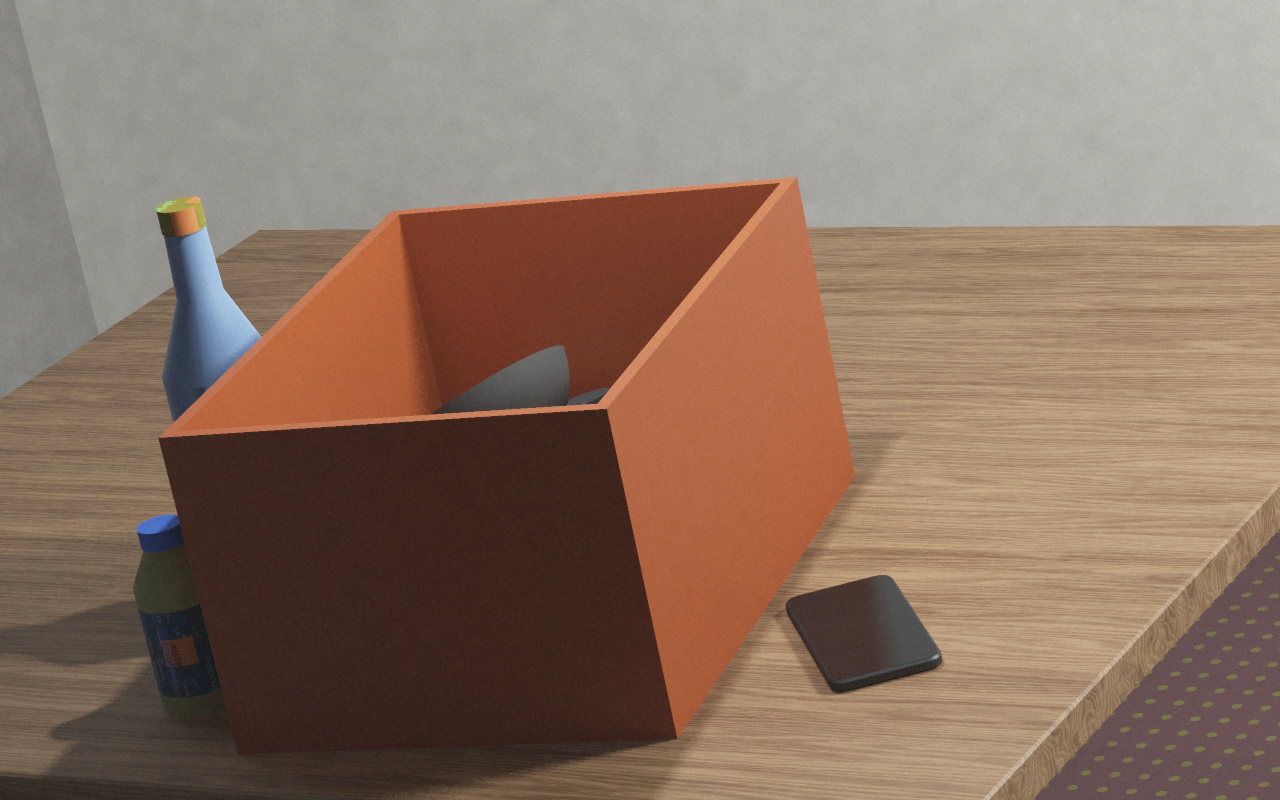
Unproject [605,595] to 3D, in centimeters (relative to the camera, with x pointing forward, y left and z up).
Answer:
(272.8, 2.1, -11.9)

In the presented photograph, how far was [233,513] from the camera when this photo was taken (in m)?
2.79

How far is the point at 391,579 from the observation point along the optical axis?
9.094 feet

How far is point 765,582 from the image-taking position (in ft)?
9.57

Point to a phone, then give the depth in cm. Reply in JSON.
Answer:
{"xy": [863, 633], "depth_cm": 282.4}

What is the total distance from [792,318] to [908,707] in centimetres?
36.6

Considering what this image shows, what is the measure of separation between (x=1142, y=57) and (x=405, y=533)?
2.54m

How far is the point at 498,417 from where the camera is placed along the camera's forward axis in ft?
8.87

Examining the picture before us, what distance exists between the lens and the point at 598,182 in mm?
5398

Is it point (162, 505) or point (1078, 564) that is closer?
point (1078, 564)

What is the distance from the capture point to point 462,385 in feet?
10.36

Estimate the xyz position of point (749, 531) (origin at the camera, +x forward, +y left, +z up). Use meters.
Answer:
(2.894, -0.071, -0.085)

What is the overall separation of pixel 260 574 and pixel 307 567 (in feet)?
0.11

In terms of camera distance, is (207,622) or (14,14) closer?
(207,622)

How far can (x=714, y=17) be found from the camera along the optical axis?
5275mm

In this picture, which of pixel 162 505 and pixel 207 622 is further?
pixel 162 505

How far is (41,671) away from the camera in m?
3.06

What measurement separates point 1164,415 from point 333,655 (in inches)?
25.11
